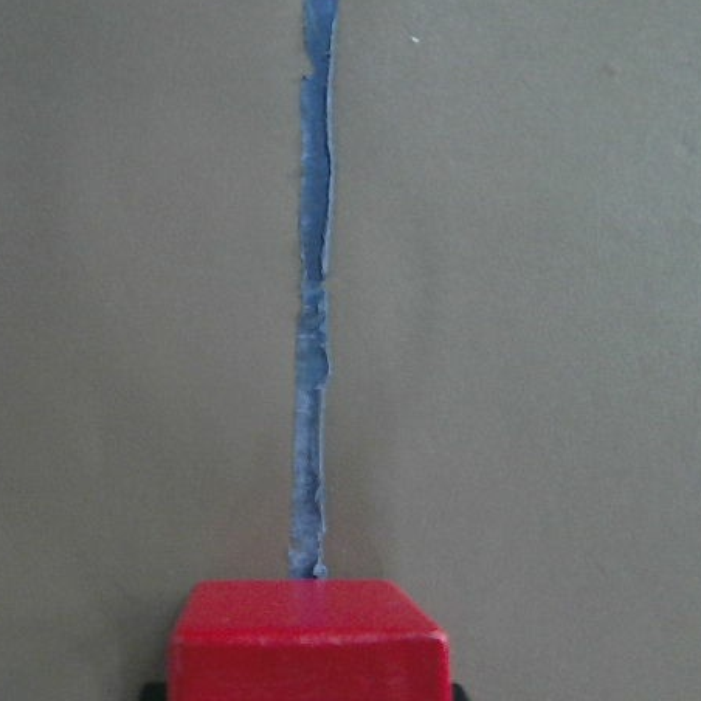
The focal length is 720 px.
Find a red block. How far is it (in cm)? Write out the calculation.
Pixel: (293, 639)
Edges: (172, 640), (447, 640)
Size in the image = 447 − 172 = 275 px
Physical size ≈ 5.0 cm
Distance = focal length × physical size / size in the image = 720 × 5.0 / 275 = 13.1 cm
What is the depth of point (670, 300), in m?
0.193
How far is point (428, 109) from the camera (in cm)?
19.6
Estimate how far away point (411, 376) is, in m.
0.188
